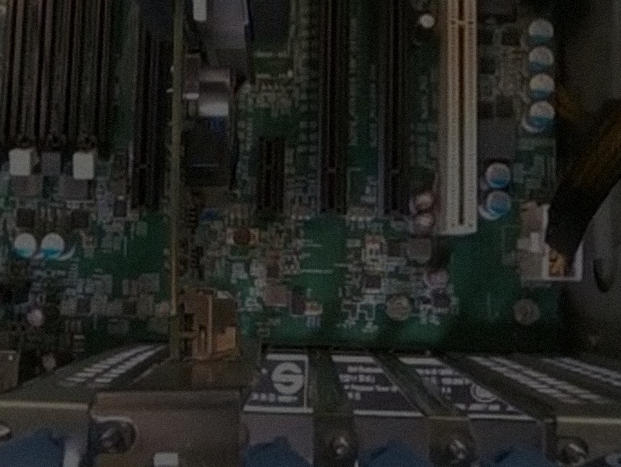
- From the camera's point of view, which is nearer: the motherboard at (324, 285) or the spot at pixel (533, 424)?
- the spot at pixel (533, 424)
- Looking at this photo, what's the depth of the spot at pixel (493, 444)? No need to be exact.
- ~13 cm
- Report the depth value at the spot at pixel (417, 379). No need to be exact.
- ~18 cm
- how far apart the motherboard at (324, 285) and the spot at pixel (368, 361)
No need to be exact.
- ~3 cm
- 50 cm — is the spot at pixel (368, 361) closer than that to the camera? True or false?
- true
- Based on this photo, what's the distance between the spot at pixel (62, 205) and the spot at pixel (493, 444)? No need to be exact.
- ~17 cm
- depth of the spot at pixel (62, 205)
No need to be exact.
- ~24 cm
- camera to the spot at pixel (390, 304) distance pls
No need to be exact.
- ~24 cm
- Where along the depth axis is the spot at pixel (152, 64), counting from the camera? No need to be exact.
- ~23 cm
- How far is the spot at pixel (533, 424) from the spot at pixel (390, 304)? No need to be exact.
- ~11 cm
